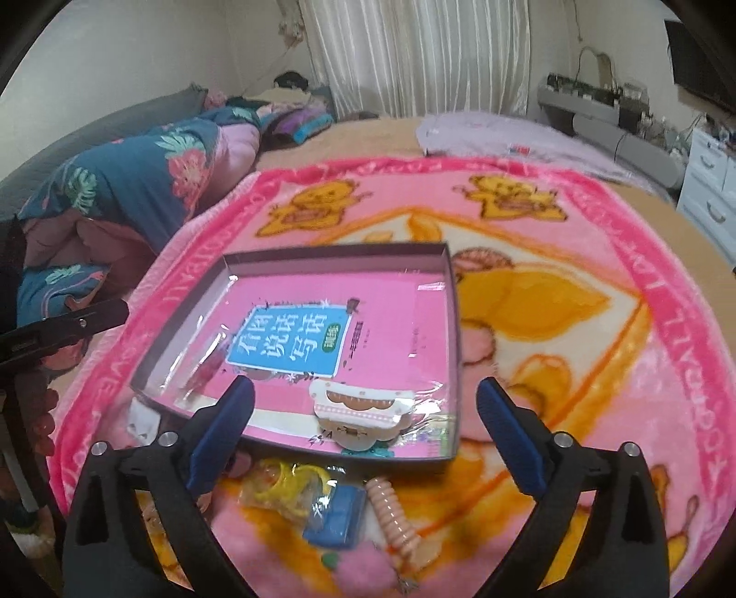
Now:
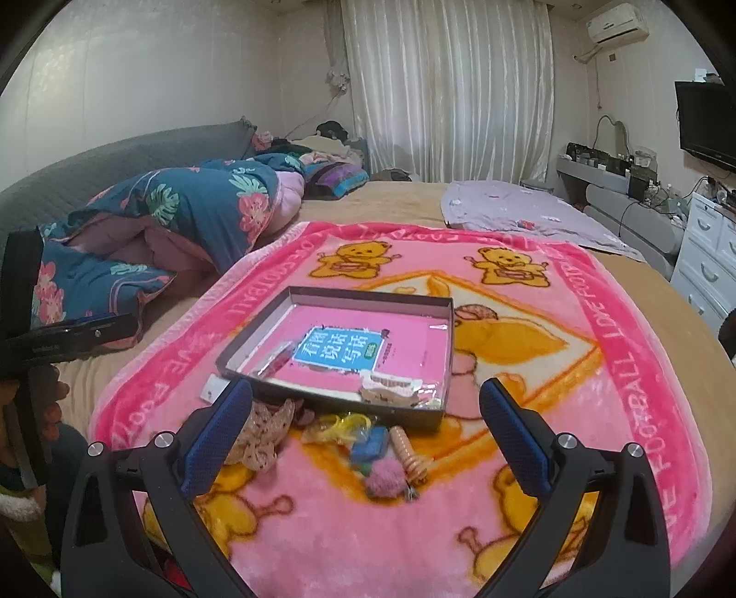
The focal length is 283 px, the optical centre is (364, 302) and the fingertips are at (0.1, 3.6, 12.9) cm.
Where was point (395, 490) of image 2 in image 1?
[379, 591]
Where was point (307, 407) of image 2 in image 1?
[240, 449]
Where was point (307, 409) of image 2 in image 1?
[240, 453]
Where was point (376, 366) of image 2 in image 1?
[340, 365]
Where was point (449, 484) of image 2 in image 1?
[466, 563]
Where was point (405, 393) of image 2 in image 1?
[386, 421]
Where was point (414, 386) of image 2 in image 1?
[402, 403]
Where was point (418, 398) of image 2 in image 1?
[410, 419]
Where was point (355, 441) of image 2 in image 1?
[308, 519]
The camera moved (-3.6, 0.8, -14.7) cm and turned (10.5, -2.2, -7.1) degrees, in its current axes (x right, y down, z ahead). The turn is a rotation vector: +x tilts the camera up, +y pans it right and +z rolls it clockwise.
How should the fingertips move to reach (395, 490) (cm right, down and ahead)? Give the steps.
Same point in image 1: (379, 591)
Lens distortion: too large to triangulate
Estimated depth ≈ 21.0 cm
Right of the camera ≈ 2.7 cm
Down from the camera ≈ 16.7 cm
From the fingertips = (right, down, depth) - fingertips = (2.7, 16.7, 21.0) - (0.1, 3.6, 12.9) = (2.6, 13.1, 8.1) cm
Would closing now pinch that exact spot? no
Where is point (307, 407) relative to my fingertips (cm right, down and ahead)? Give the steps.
Same point in image 1: (240, 449)
Lens distortion: too large to triangulate
Estimated depth ≈ 30.6 cm
Right of the camera ≈ -6.7 cm
Down from the camera ≈ 12.1 cm
From the fingertips = (right, down, depth) - fingertips = (-6.7, 12.1, 30.6) - (0.1, 3.6, 12.9) = (-6.8, 8.5, 17.7) cm
Would closing now pinch that exact spot? no
